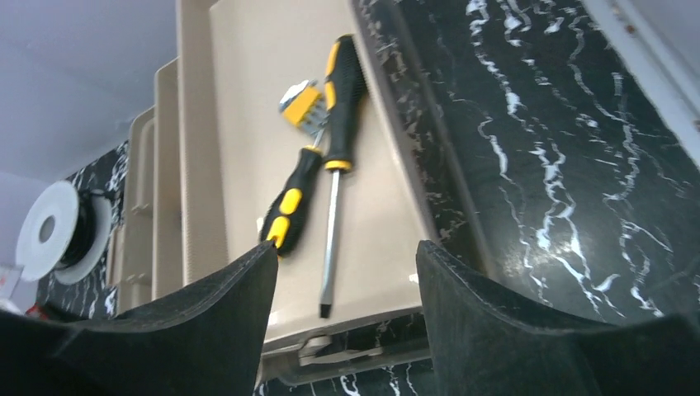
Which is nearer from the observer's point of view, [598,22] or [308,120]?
[308,120]

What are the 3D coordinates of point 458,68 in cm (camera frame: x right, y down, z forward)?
(13.8, -17.0, 45.6)

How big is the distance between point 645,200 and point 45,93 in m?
0.896

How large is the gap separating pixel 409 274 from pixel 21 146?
2.977ft

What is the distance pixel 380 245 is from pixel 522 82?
11.79 inches

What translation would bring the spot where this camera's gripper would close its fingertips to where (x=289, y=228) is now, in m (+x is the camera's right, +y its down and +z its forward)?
(-0.043, 0.001, 0.112)

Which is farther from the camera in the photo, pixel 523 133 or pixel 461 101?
pixel 461 101

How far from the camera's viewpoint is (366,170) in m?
0.263

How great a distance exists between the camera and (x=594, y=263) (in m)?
0.333

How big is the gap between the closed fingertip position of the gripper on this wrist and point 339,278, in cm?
10.6

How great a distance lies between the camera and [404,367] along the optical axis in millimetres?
384

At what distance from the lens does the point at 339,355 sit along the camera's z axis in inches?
16.59

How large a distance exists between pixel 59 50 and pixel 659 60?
0.810 m

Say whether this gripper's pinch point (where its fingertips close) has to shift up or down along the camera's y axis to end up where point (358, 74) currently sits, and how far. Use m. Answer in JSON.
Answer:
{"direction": "up", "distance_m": 0.115}

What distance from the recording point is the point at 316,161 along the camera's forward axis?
27.0 cm

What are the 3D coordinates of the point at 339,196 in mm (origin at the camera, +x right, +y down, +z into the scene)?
(-8, -4, 265)

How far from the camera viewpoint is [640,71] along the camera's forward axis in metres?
0.362

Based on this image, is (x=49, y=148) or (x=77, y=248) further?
(x=49, y=148)

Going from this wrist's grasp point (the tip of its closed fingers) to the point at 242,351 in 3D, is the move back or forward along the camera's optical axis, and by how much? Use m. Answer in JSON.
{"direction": "back", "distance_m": 0.050}

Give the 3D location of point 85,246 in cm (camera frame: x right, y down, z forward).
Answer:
(-53.1, 8.9, 70.9)

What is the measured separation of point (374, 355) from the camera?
0.403 meters

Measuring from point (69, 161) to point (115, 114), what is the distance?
0.221m

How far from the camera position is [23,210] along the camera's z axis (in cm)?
81.8

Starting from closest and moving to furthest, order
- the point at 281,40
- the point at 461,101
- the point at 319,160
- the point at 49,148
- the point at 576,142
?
1. the point at 319,160
2. the point at 281,40
3. the point at 576,142
4. the point at 461,101
5. the point at 49,148

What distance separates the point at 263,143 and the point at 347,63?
10.1 cm

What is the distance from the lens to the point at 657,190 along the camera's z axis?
0.327 meters

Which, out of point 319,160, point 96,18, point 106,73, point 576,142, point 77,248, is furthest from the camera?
point 77,248
